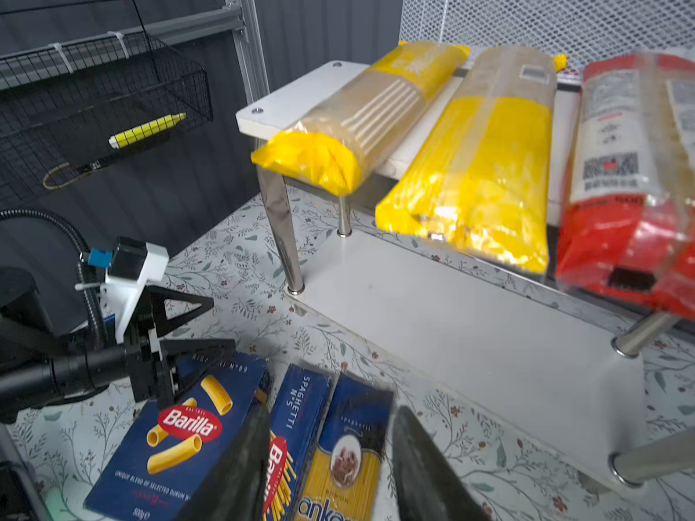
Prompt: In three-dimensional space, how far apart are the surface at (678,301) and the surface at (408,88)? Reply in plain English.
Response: My estimate is 21.8 cm.

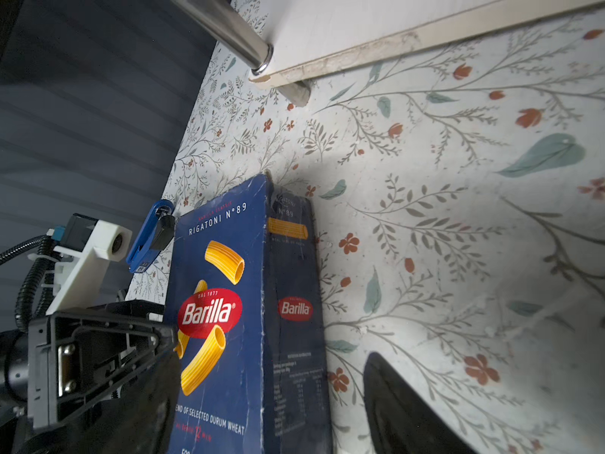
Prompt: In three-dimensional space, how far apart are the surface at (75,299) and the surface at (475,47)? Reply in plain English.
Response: My estimate is 36.5 cm.

